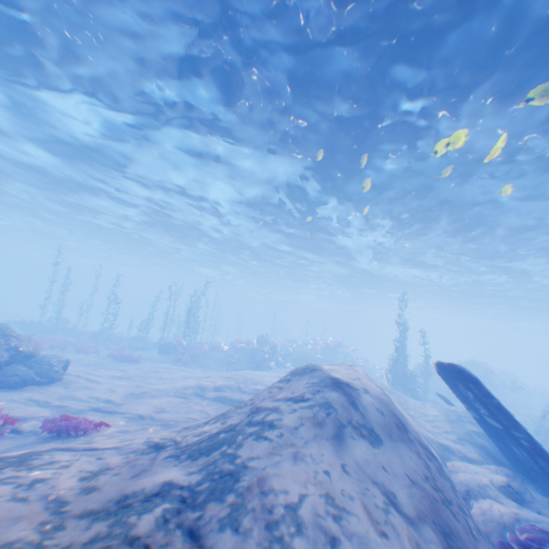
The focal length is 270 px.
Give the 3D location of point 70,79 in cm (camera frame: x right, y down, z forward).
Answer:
(-858, -822, 1156)

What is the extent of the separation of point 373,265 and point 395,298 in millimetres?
17863

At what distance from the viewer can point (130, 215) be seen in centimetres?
2728

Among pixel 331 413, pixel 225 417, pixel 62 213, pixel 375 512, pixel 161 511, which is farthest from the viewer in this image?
pixel 62 213

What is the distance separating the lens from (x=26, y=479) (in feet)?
11.6

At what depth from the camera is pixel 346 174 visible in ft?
48.2

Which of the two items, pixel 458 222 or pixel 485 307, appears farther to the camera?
pixel 485 307

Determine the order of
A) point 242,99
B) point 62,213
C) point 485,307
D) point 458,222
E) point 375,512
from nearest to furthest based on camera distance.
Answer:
point 375,512, point 242,99, point 458,222, point 62,213, point 485,307

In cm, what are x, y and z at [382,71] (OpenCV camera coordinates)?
(352, -663, 898)

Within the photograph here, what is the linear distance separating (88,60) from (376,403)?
49.2 ft

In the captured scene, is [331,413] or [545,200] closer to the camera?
[331,413]

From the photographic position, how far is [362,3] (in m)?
7.29

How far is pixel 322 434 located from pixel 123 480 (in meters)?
2.86

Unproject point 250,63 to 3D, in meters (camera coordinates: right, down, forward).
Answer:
(-0.81, -7.29, 9.47)

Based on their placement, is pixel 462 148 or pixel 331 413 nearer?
pixel 331 413

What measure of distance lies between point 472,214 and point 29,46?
2247 centimetres

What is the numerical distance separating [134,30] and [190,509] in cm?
1280

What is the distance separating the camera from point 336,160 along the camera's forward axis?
13727 mm

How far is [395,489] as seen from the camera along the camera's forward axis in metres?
3.93

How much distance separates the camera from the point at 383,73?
9023 mm

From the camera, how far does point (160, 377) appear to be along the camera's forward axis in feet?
53.7

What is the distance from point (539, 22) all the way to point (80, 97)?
16644mm

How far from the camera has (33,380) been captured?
11.4m
